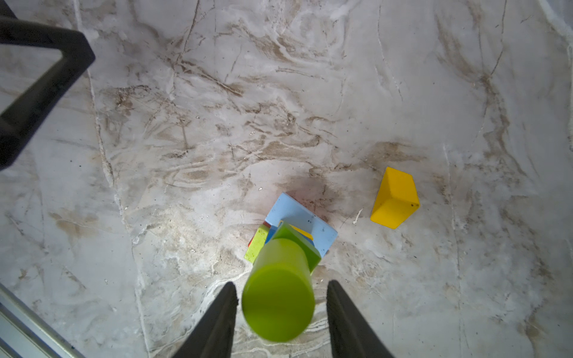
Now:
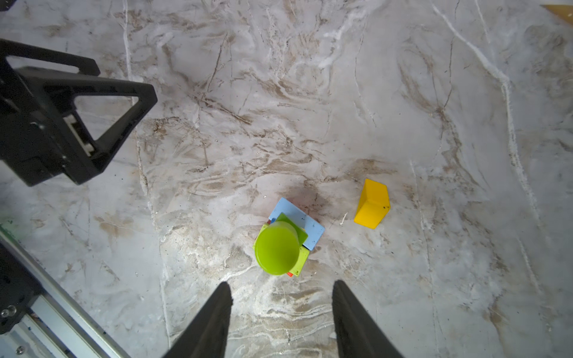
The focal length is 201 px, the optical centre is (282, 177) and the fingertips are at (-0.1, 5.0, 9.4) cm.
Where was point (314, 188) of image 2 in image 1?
[322, 179]
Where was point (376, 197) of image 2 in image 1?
[402, 193]
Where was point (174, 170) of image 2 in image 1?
[145, 155]
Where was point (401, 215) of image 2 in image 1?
[429, 213]
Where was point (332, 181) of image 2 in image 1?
[345, 169]
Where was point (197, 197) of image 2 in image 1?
[176, 189]
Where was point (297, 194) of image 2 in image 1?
[300, 186]
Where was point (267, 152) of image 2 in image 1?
[263, 132]
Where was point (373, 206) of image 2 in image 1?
[397, 204]
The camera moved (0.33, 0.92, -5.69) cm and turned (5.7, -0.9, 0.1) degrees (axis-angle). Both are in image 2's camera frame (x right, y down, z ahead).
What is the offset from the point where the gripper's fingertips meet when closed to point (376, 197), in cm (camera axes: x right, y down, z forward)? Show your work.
Same point in image 1: (402, 193)
Lens distortion: small
Without the rotation = (402, 193) rotated by (-5.7, 0.9, -0.1) degrees = (408, 213)
Parallax in x = 408 - 376 = 32 px
Pixels from centre = 408 - 282 = 126 px
Depth = (focal length * move right - pixels from centre * move ahead) / parallax = (201 * 0.33 - 126 * (-5.69)) / 32 = (66.33 - (-716.94)) / 32 = 783.27 / 32 = 24.5 cm
Right of the camera = (x - centre x) * depth / focal length = (376 - 282) * 24.5 / 201 = 11.5 cm
Down from the camera = (y - centre y) * depth / focal length = (197 - 177) * 24.5 / 201 = 2.4 cm
Offset = (right, down, depth) - fingertips = (11.5, 2.4, 24.5) - (-0.1, 5.0, 9.4) = (11.6, -2.6, 15.1) cm
Would closing now pinch that exact spot? no
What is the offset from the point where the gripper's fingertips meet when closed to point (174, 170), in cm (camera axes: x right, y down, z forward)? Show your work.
Same point in image 1: (145, 155)
Lens distortion: small
Without the rotation = (145, 155) rotated by (-5.7, 0.9, -0.1) degrees = (150, 175)
Parallax in x = 150 - 174 = -24 px
Pixels from centre = 150 - 282 = -132 px
Depth = (focal length * move right - pixels from centre * move ahead) / parallax = (201 * 0.33 - (-132) * (-5.69)) / (-24) = (66.33 - 751.08) / (-24) = -684.75 / (-24) = 28.5 cm
Right of the camera = (x - centre x) * depth / focal length = (174 - 282) * 28.5 / 201 = -15.3 cm
Down from the camera = (y - centre y) * depth / focal length = (170 - 177) * 28.5 / 201 = -1.0 cm
Offset = (right, down, depth) - fingertips = (-15.3, -1.0, 28.5) - (-0.1, 5.0, 9.4) = (-15.2, -6.0, 19.1) cm
Would closing now pinch that exact spot? no
